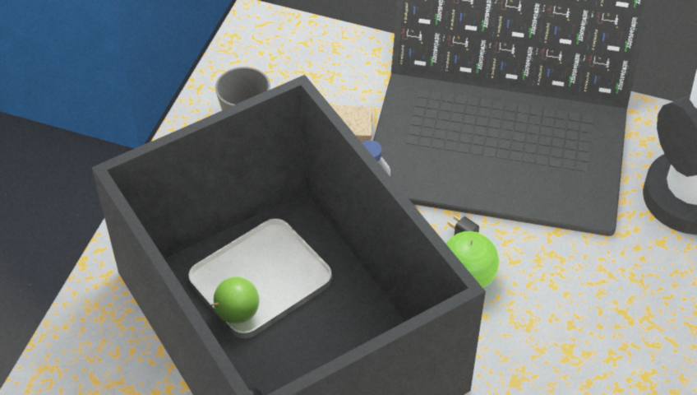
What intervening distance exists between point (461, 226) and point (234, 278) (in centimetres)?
31.8

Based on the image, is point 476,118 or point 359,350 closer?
point 359,350

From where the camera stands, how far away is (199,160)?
1570 millimetres

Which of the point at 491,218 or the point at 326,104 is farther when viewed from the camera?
the point at 491,218

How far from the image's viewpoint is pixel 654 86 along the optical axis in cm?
283.1

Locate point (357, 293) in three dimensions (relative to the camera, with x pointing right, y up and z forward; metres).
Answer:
(0.012, -0.128, 1.635)

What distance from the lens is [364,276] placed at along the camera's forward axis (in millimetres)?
1653

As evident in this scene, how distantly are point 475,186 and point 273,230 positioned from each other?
0.963 feet

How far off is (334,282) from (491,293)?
8.28 inches

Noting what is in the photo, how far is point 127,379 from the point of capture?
1556mm

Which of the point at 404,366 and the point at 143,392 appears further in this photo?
the point at 143,392

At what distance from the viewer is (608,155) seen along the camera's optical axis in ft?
5.823

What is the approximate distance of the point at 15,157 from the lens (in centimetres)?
269.8

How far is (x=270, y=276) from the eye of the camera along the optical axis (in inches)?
64.94

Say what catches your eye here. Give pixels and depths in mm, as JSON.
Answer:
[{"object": "laptop", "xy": [513, 107], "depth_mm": 1834}]

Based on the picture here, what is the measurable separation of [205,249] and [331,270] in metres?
0.176

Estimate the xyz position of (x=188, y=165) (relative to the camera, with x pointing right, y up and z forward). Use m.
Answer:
(-0.204, 0.040, 1.565)

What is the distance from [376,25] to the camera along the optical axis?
2963mm
